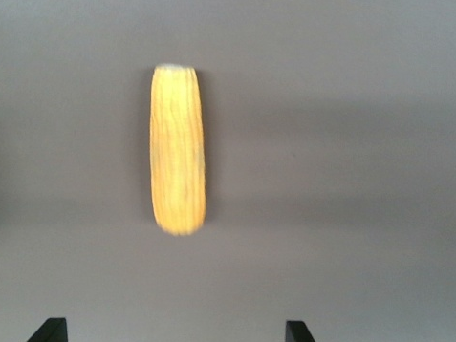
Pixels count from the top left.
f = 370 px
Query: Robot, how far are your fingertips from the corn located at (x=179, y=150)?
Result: 7.3in
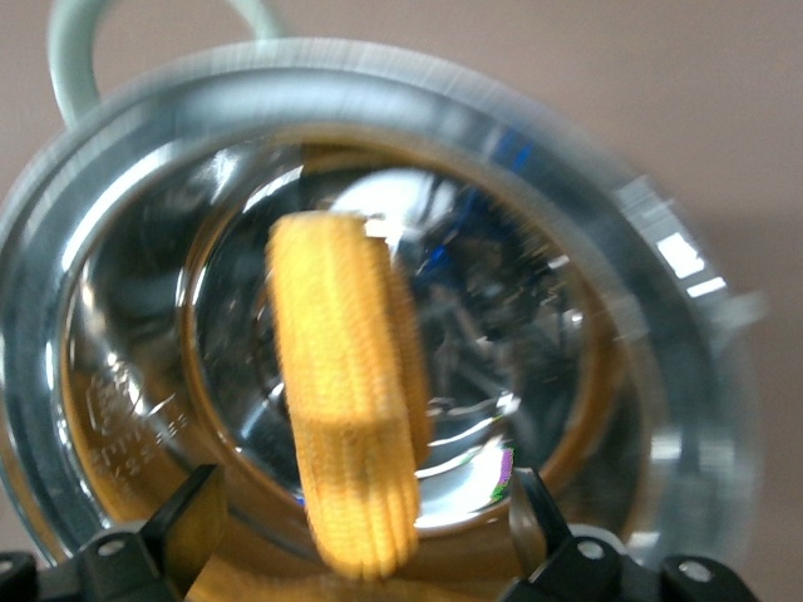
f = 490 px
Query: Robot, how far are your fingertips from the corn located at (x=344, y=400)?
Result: 1.1in
